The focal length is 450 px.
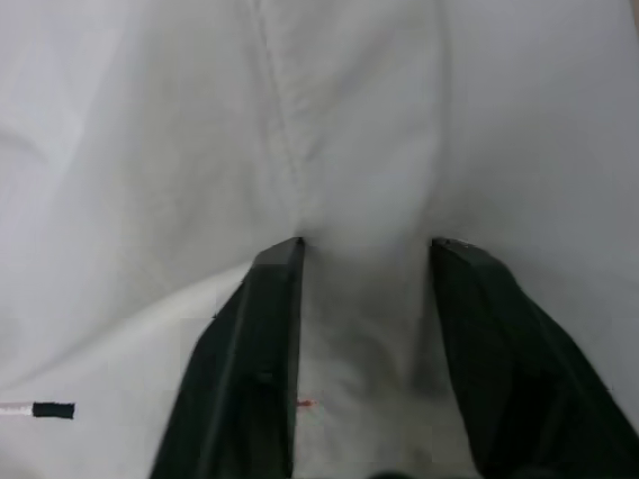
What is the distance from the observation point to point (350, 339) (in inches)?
3.82

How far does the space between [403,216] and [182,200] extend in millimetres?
47

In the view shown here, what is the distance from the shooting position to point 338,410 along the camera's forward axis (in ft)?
0.326

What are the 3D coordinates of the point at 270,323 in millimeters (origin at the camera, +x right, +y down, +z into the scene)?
(-8, 13, 68)

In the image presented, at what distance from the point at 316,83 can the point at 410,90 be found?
0.018m

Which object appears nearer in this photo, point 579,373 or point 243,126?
point 579,373

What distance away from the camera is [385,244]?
90mm

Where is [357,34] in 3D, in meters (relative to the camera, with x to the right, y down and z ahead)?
(0.007, -0.038, 0.080)

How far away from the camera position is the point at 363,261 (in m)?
0.092

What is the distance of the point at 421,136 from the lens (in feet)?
0.282

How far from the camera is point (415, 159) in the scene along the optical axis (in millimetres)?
87

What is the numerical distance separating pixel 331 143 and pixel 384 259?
1.02 inches

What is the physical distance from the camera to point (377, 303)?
0.094 meters

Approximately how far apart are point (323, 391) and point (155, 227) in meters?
0.052

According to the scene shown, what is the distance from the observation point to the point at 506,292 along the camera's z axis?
0.072 meters

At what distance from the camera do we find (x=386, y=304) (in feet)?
0.308

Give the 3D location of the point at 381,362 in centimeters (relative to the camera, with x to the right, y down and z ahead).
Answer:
(1.3, 2.7, 9.7)

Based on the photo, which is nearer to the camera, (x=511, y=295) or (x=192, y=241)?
(x=511, y=295)

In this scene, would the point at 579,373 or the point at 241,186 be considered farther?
the point at 241,186

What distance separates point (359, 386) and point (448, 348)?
0.024 m
